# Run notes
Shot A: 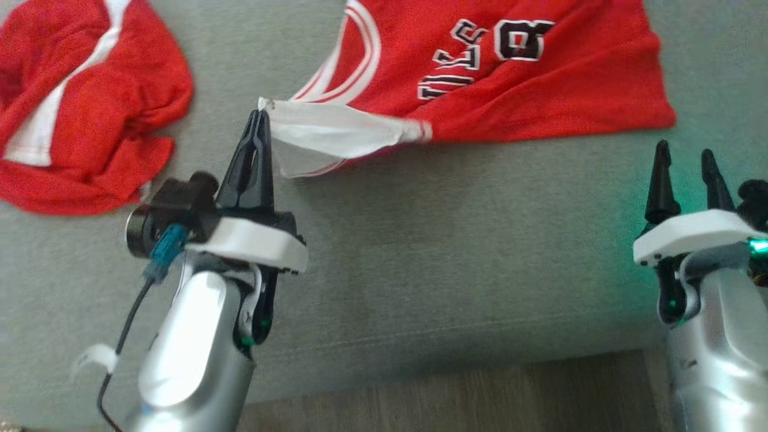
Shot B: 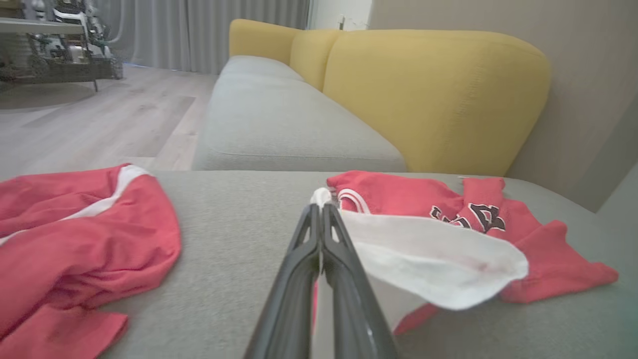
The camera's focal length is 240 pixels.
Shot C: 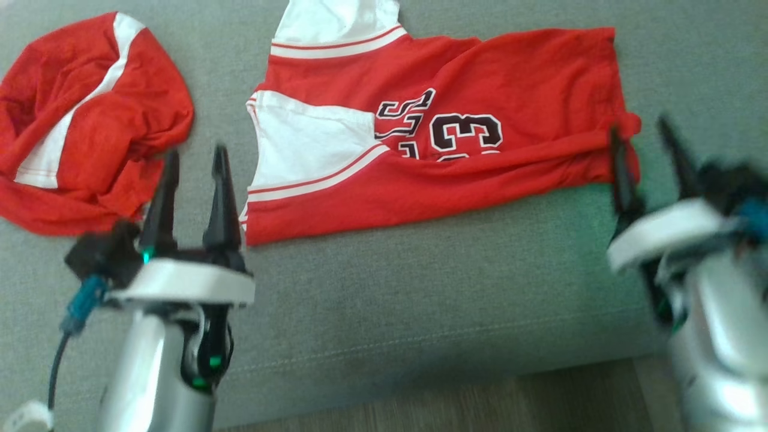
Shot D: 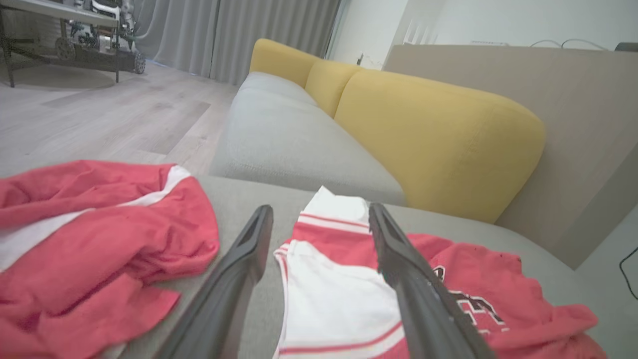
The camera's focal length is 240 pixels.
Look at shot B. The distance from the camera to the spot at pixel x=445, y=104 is 614 millimeters.
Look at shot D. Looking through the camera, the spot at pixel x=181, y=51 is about 3032 millimeters away.
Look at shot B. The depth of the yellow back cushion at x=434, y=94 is 643 millimeters.
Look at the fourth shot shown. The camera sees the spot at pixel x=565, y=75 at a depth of 694 millimeters.
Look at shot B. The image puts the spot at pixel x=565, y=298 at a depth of 246 millimeters.
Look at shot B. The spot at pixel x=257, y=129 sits 595 millimeters from the camera.
